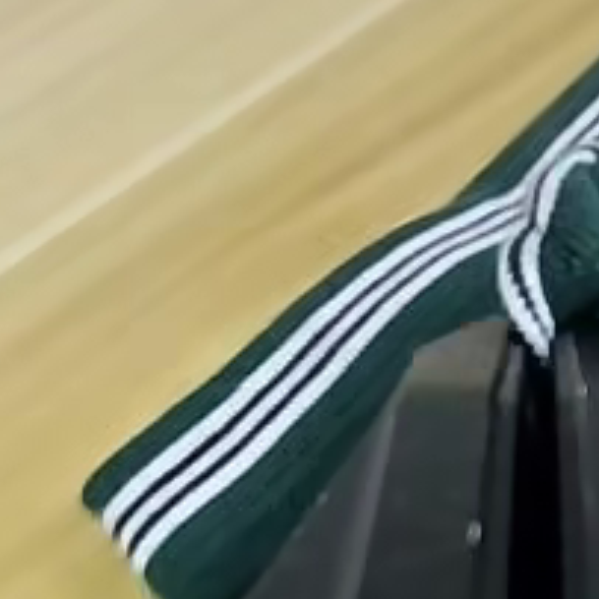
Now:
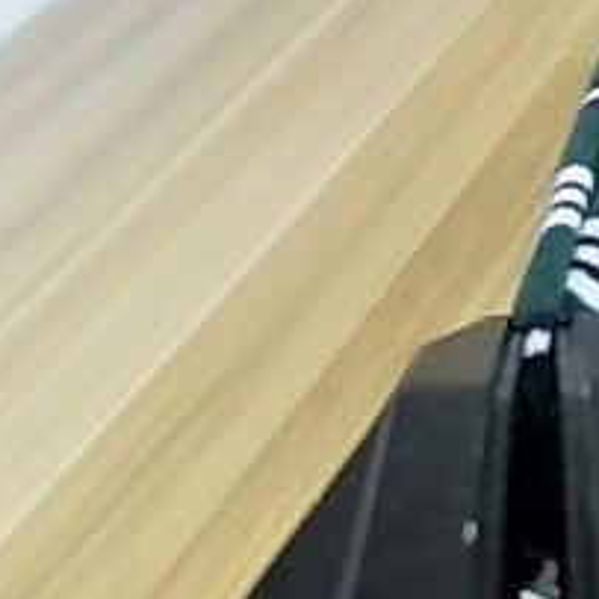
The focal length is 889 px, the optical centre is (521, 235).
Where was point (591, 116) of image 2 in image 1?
moved
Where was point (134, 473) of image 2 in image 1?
[549, 80]
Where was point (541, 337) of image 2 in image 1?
on the gripper
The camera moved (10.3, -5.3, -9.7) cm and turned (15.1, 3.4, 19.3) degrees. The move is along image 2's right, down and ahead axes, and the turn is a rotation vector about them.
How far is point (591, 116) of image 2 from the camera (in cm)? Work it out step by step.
In image 1: it moved, so can't triangulate
Depth by eye ≈ 13.9 cm
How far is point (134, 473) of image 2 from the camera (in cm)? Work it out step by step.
In image 1: (549, 80)
Lens distortion: small
Without the rotation = (549, 80) rotated by (-15.1, -3.4, -19.3) degrees = (484, 320)
Disparity in x = 484 - 134 = 350 px
Pixels from centre = 484 - 521 = -37 px
Depth = (focal length * move right - pixels from centre * move ahead) / disparity = (889 * 10.3 - (-37) * (-9.7)) / 350 = (9156.7 - 358.9) / 350 = 8797.8 / 350 = 25.1 cm
